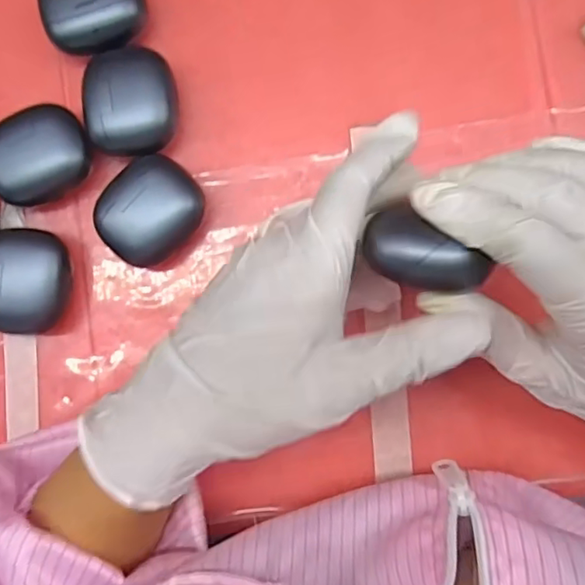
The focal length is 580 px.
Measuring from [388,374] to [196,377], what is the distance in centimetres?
6.8

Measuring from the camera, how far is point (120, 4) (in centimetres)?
29.9

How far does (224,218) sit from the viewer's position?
12.60 inches

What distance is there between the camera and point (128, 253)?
0.982 ft

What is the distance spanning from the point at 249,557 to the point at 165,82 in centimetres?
23.6

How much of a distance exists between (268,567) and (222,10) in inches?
11.29

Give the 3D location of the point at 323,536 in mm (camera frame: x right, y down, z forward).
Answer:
(13, 102, 244)

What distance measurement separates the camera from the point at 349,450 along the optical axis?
0.314 metres

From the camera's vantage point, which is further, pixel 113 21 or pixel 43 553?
pixel 113 21

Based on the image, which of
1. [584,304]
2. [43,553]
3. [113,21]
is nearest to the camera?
[584,304]

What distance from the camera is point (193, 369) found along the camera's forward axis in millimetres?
208

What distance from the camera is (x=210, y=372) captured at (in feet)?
0.674

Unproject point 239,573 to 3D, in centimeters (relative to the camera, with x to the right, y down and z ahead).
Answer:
(-2.1, 11.1, 22.9)

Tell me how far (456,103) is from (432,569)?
0.751 feet

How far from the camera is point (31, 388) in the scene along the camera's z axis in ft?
1.049

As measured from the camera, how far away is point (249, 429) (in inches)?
8.00

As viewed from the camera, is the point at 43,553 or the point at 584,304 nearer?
the point at 584,304

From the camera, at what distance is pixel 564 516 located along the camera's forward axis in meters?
0.287

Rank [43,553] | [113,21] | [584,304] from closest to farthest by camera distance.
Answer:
[584,304] → [43,553] → [113,21]

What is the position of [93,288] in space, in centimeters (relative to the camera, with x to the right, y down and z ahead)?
(-11.3, -0.2, 32.0)

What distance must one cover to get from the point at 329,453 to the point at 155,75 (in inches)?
8.78

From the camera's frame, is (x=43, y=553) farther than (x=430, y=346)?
Yes
